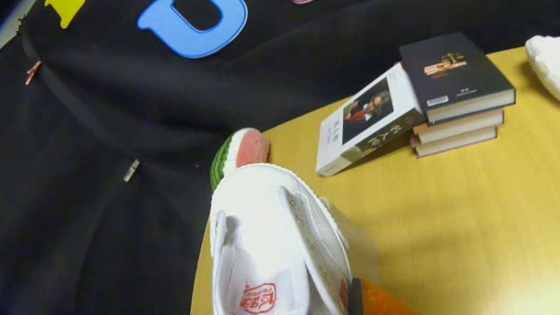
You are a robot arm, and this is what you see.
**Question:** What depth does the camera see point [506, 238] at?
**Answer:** ~26.5 cm.

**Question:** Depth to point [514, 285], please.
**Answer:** ~21.5 cm.

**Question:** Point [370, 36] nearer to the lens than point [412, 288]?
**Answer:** No.

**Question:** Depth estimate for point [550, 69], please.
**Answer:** ~26.9 cm.

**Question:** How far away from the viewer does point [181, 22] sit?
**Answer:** ~66.3 cm.

